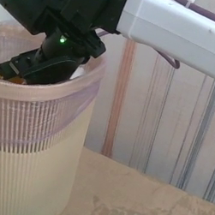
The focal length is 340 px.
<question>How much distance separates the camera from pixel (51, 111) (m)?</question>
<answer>It's 0.434 m away.</answer>
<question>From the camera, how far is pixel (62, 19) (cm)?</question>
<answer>That's 41.5 cm.</answer>
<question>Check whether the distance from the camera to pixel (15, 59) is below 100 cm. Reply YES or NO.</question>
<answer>YES.</answer>
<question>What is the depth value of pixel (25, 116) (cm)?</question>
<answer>It's 41.9 cm away.</answer>
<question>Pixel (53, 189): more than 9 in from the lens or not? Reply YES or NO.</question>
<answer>YES.</answer>
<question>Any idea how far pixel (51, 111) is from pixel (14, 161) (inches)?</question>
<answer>Around 3.4 in, point to point.</answer>
